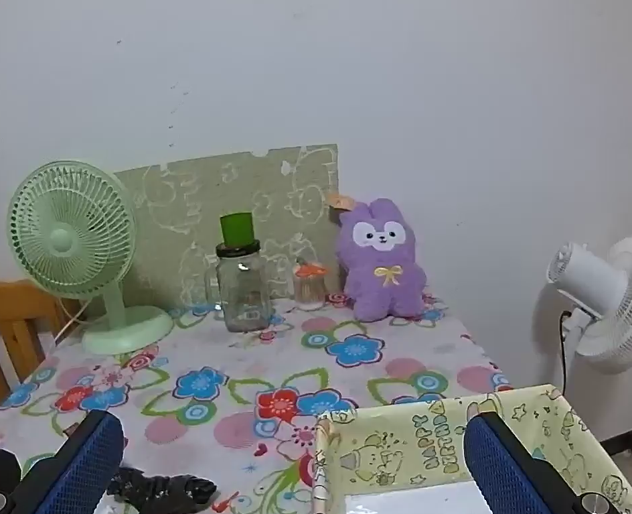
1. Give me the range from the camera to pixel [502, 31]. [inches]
About 27.0 inches
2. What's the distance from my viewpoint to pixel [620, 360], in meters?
About 0.594 meters
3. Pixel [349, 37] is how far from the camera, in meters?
About 0.680 meters
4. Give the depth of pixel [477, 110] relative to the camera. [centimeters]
About 72.9 centimeters
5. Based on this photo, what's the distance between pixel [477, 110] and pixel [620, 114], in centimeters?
About 41.1 centimeters
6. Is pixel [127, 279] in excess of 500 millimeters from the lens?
Yes
